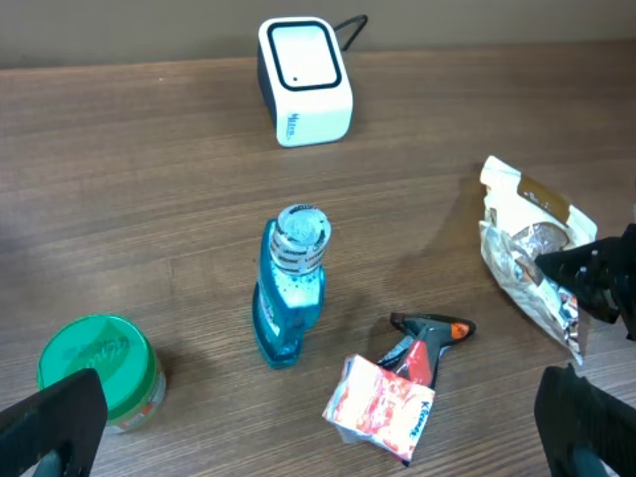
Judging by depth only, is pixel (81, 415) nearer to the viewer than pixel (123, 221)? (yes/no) yes
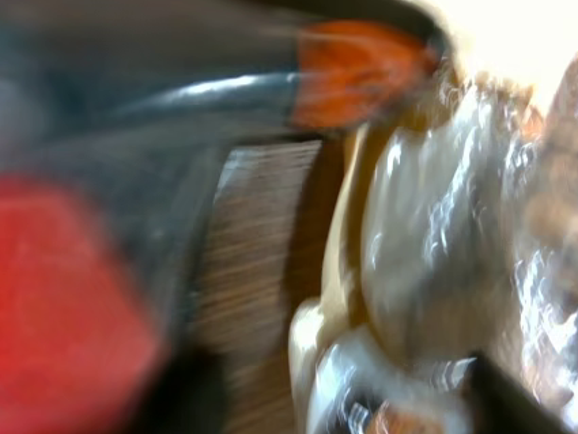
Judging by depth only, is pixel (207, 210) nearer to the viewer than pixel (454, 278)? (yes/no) yes
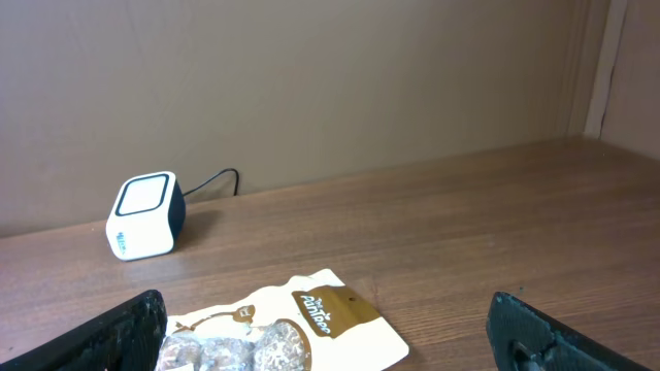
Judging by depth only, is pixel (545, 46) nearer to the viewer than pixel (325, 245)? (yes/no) no
